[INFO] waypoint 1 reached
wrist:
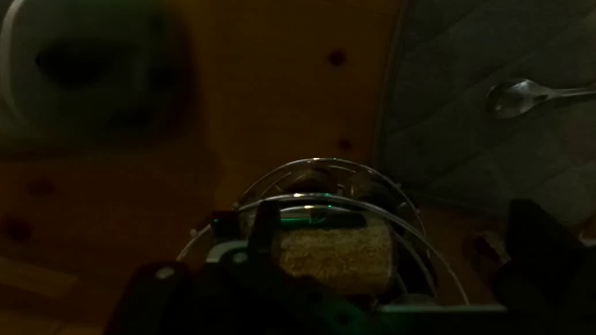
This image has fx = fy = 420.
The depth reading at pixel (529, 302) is 12 inches.
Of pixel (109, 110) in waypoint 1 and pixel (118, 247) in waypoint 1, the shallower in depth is pixel (109, 110) in waypoint 1.
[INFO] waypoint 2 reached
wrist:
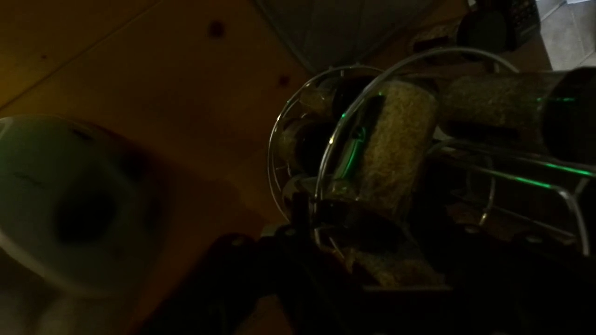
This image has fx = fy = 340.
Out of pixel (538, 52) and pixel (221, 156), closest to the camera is pixel (221, 156).
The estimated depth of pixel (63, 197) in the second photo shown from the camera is 7 inches.
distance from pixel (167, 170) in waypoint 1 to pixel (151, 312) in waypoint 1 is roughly 13 inches
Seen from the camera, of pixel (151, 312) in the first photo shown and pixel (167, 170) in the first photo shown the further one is pixel (167, 170) in the first photo shown.
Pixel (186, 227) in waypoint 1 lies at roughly 16 inches from the camera.
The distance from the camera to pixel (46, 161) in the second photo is 7 inches.
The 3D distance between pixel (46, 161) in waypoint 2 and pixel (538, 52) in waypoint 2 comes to 21 inches.
